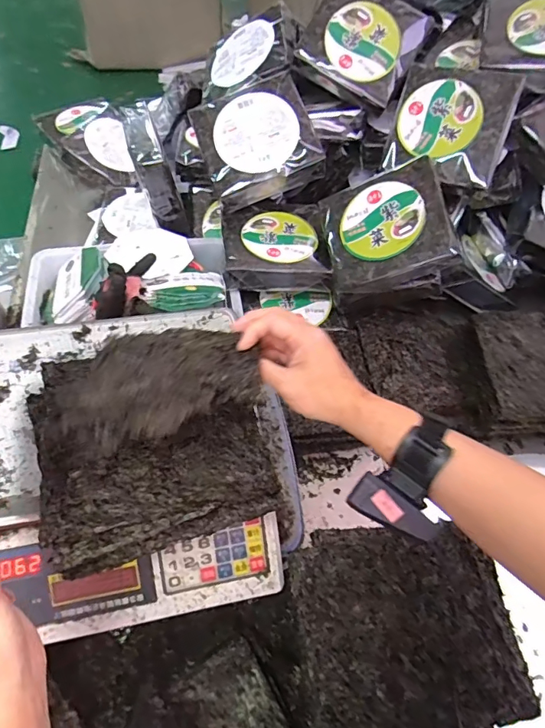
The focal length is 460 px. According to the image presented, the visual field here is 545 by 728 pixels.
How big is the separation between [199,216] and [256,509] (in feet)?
2.38

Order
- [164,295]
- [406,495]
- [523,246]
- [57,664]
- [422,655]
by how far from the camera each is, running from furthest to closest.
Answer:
[523,246], [164,295], [57,664], [422,655], [406,495]

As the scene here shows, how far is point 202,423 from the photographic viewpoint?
0.44 meters

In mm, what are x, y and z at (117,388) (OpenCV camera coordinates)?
(-117, 18, 349)

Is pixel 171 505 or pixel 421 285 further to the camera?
pixel 421 285

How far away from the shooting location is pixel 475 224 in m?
0.98

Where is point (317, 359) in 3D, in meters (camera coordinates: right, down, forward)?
(0.038, -0.004, 0.389)

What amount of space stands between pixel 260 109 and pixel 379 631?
846 mm

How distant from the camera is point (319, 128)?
945 mm

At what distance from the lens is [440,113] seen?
82.1 cm

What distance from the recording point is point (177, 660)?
60.3 centimetres

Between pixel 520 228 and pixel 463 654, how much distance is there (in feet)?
2.52

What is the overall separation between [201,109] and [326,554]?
0.81 m

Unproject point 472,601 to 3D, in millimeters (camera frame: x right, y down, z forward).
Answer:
(206, 244, 478)

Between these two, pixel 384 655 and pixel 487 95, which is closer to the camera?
pixel 384 655

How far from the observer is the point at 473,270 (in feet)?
3.01

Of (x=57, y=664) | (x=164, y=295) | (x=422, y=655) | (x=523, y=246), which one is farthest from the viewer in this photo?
(x=523, y=246)

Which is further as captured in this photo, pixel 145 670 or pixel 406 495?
pixel 145 670

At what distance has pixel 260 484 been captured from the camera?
408mm

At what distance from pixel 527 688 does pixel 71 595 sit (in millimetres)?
446

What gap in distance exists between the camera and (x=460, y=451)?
0.35m

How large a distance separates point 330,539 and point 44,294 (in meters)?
0.68

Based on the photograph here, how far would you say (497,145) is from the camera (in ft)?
2.62
